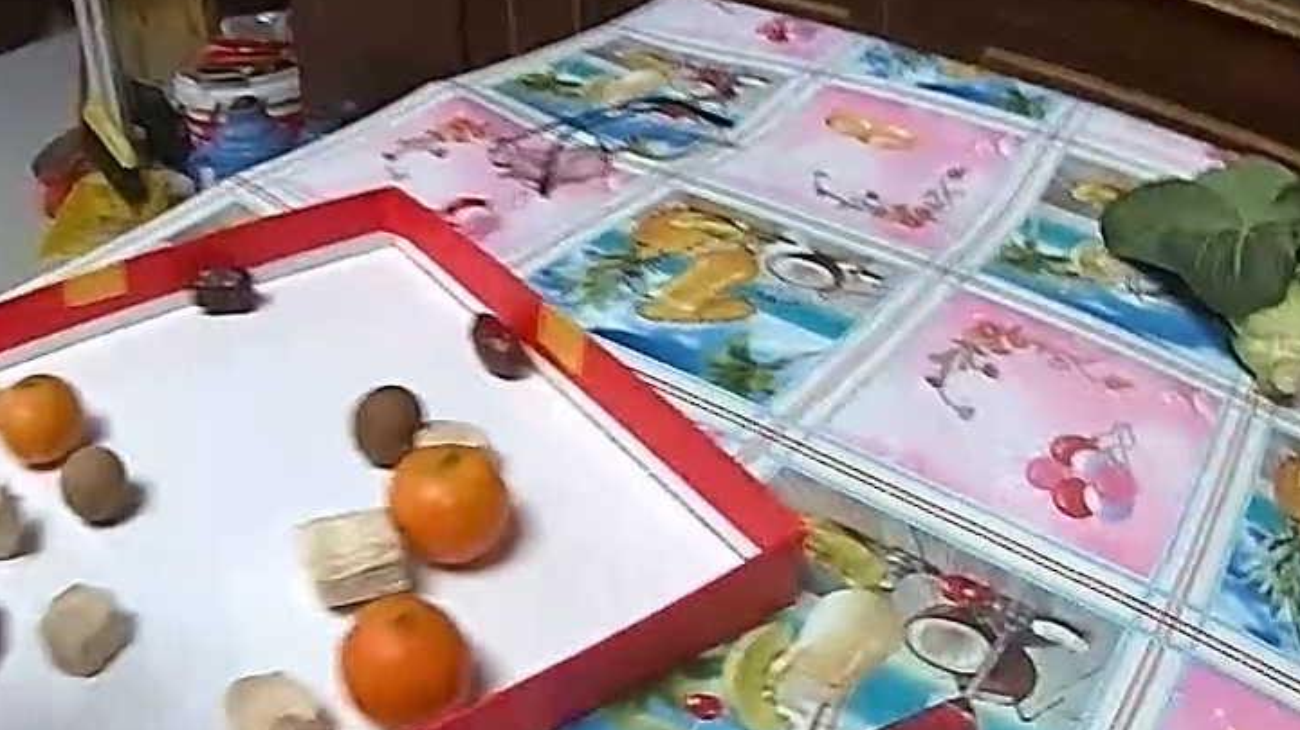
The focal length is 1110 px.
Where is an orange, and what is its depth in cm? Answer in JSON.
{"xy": [406, 658], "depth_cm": 25.7}
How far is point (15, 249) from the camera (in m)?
2.111
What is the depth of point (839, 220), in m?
0.484
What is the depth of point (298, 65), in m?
1.795
